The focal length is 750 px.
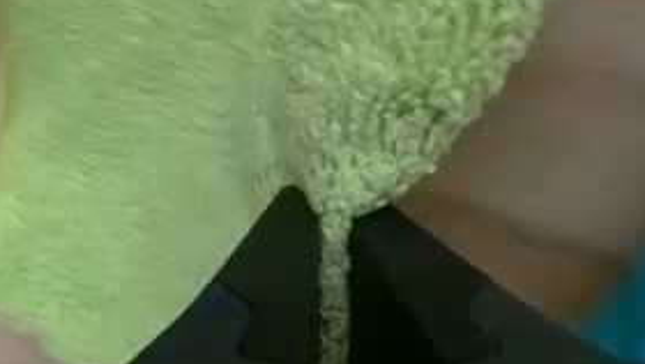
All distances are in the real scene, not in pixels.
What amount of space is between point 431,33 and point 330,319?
41 millimetres

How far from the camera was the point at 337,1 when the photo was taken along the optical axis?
4.19 inches

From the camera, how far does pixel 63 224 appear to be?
0.20 metres

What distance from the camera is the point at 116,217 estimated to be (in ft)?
0.61

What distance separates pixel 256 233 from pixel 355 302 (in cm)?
1.4

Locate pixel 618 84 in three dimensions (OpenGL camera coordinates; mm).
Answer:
(58, 20, -151)

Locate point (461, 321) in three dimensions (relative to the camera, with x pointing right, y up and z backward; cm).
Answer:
(1.2, -1.2, -7.0)

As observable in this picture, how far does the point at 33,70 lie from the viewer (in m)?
0.18

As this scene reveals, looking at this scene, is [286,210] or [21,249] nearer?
[286,210]

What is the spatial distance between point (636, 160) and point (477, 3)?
0.07 meters

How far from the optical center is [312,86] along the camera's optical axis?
0.11 meters

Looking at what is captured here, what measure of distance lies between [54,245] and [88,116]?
0.129 ft

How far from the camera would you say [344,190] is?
99 millimetres

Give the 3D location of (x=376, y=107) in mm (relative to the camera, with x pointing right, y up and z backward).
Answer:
(7, 10, -103)

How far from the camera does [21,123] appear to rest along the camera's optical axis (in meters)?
0.19

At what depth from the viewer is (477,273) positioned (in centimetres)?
8.0

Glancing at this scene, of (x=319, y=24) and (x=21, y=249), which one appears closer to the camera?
(x=319, y=24)

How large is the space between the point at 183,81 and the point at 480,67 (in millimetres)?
80

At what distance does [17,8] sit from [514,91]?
0.12 meters

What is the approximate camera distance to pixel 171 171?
0.17 meters
